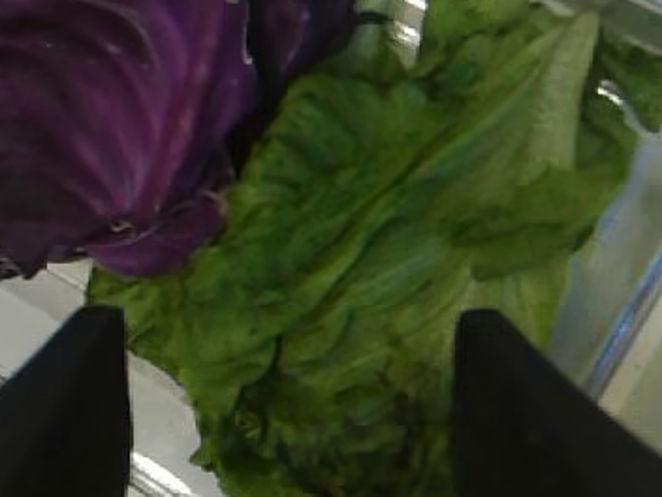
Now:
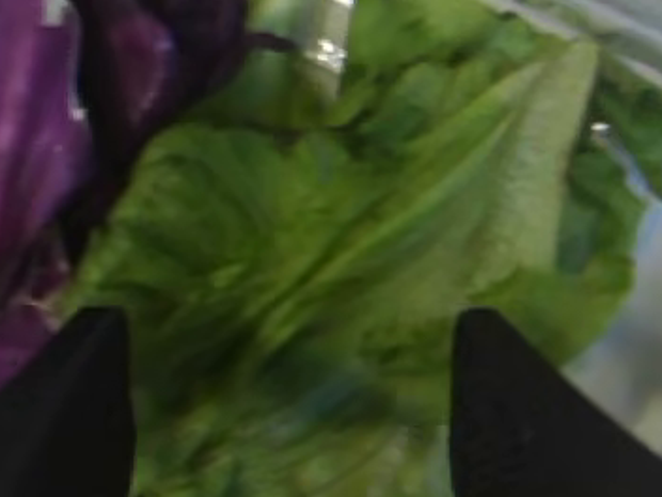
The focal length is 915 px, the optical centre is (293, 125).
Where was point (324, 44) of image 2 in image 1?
[405, 28]
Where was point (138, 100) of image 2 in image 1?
[285, 55]
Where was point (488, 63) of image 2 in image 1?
[523, 32]
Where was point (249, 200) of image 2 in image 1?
[358, 127]
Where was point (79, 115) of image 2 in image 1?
[249, 62]
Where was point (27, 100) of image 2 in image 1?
[216, 51]
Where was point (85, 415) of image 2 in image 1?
on the gripper
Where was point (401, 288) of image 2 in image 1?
[467, 185]
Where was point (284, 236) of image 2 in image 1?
[383, 152]
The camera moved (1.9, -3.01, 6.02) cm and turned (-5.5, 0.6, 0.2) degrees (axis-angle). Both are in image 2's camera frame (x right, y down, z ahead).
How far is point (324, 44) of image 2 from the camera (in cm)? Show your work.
Match in image 1: (405, 28)
Lens distortion: small
Without the rotation = (405, 28) rotated by (5.5, -0.6, -0.2) degrees = (396, -62)
Disparity in y = -62 - 44 = -106 px
Pixels from centre = -62 - 125 = -187 px
Depth = (focal length · move down - pixels from centre · move ahead) / disparity = (915 · (-3.01) - (-187) · 6.02) / (-106) = (-2754.15 - (-1125.74)) / (-106) = -1628.41 / (-106) = 15.4 cm
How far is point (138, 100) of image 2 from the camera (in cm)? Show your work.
Match in image 1: (285, 55)
Lens distortion: small
Without the rotation = (285, 55) rotated by (5.5, -0.6, -0.2) degrees = (275, -34)
Disparity in x = 275 - 138 = 137 px
Pixels from centre = 275 - 293 = -18 px
Depth = (focal length · move right - pixels from centre · move ahead) / disparity = (915 · 1.9 - (-18) · 6.02) / 137 = (1738.5 - (-108.36)) / 137 = 1846.86 / 137 = 13.5 cm
